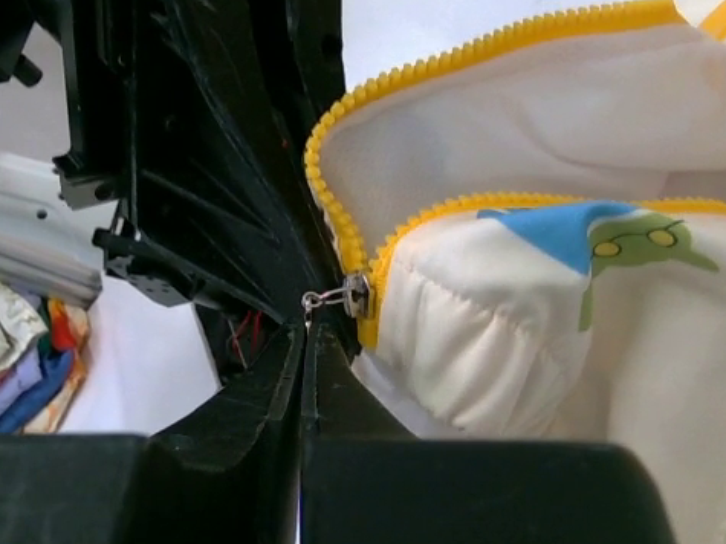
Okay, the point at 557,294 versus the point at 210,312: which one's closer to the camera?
The point at 557,294, by the look of it.

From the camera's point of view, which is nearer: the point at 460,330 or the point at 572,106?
It looks like the point at 460,330 is nearer.

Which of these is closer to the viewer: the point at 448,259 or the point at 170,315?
That's the point at 448,259.

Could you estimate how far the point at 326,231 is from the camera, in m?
Its depth is about 0.156m.

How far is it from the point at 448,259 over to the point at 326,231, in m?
I get 0.034m.

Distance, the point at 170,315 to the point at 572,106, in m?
approx 0.544m

